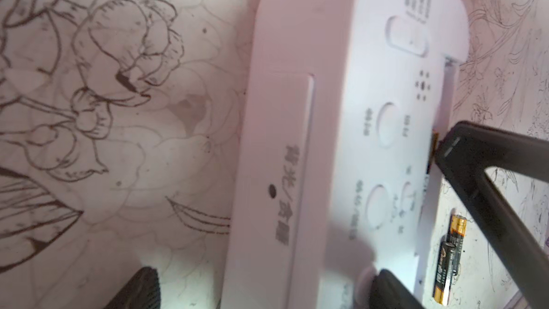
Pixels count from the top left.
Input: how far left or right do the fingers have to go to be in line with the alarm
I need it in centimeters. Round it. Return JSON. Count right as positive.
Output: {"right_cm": 2}
